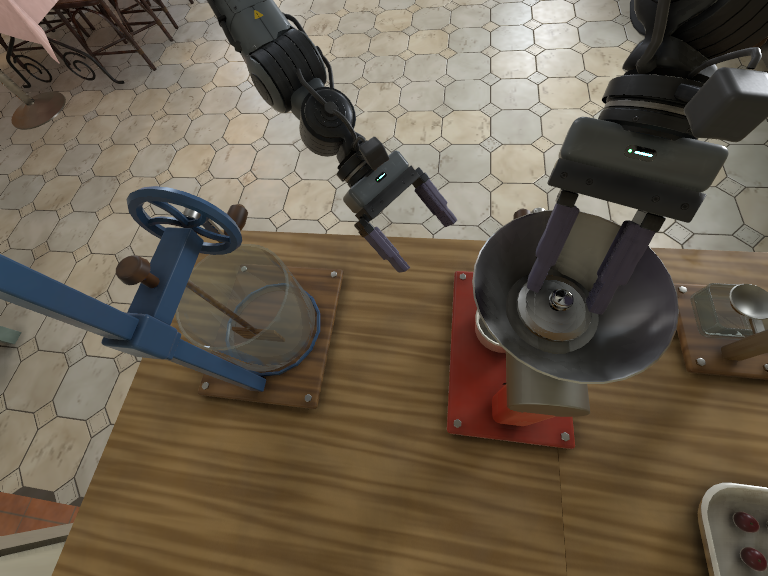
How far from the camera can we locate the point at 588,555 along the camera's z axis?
42.8cm

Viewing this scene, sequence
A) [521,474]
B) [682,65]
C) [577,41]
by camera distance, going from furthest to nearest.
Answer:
[577,41] > [521,474] > [682,65]

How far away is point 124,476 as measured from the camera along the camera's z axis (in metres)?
0.530

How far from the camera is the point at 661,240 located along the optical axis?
1.519m

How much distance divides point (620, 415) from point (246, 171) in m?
2.043

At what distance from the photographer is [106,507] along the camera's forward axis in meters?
0.514

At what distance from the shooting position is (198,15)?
2.801 meters

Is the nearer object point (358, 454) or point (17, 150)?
point (358, 454)

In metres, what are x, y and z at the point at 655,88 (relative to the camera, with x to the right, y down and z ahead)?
(0.169, -0.124, 0.220)

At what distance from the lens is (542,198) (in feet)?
5.520

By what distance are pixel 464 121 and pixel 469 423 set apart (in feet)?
6.142

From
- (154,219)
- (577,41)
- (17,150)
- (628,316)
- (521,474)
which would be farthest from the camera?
(17,150)

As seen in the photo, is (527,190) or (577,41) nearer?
(527,190)

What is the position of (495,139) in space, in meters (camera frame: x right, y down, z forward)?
(0.595, -0.793, 1.879)

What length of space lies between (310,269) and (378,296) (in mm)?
135

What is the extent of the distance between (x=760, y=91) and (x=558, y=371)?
0.644ft

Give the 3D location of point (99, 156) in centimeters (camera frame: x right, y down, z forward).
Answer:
(-177.4, -82.0, 219.5)

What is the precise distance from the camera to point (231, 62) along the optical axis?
2468mm

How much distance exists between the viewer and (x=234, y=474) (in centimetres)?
51.3

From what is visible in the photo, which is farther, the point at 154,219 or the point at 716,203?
the point at 716,203

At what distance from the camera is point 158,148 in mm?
2163

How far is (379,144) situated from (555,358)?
0.283 meters

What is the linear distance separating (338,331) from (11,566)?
68.5cm
